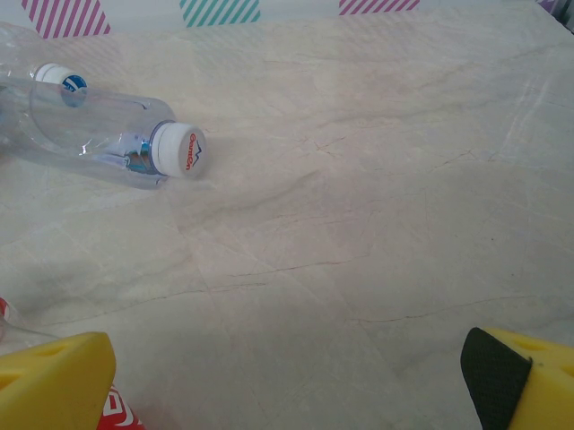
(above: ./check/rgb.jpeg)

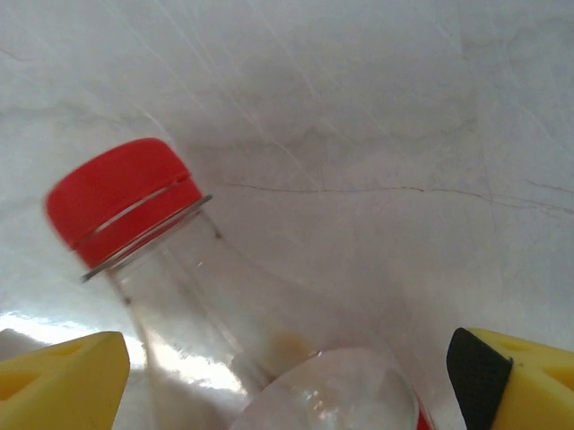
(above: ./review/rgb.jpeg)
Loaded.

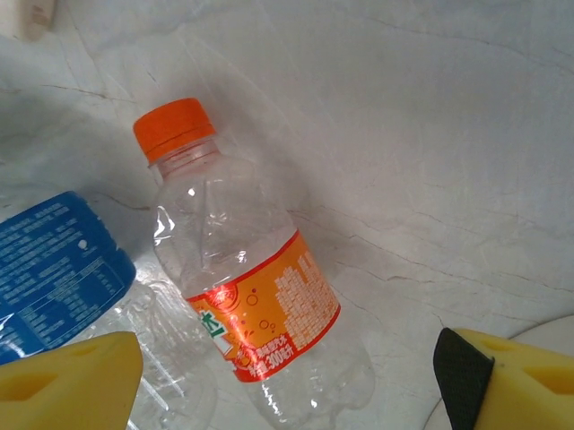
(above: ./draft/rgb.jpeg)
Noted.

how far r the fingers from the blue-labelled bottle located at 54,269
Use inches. 3.5 inches
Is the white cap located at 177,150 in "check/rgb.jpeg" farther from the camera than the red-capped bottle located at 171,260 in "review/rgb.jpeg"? yes
